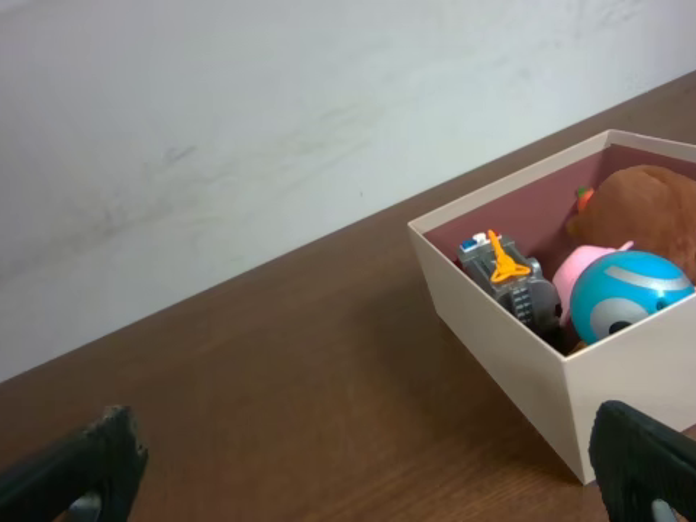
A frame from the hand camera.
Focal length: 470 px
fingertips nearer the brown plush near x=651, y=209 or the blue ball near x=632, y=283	The blue ball.
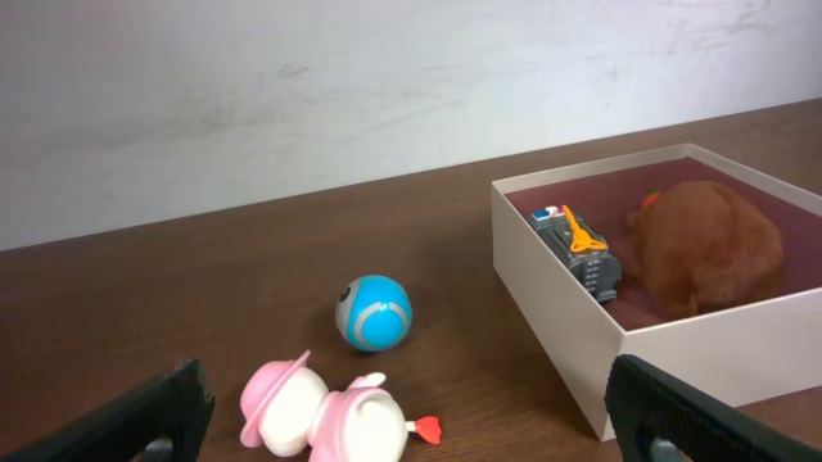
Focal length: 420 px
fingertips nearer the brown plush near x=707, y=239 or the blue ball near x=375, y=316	The blue ball.
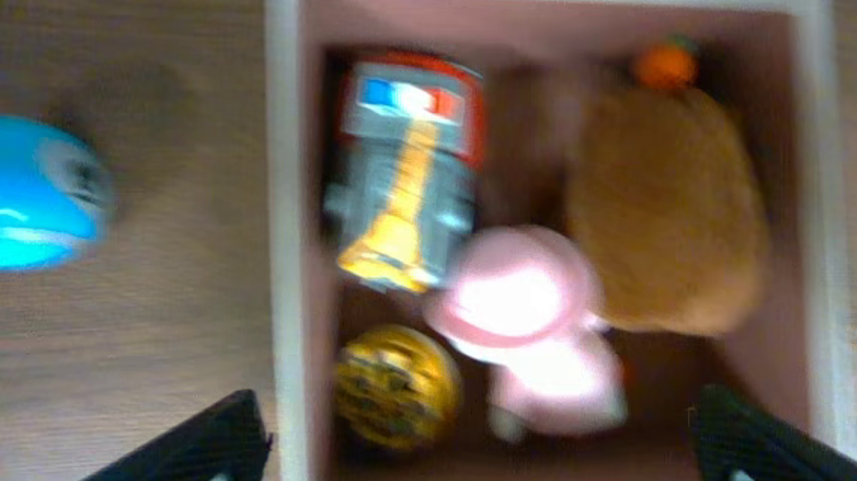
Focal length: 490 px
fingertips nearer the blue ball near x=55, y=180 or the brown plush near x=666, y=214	The brown plush.
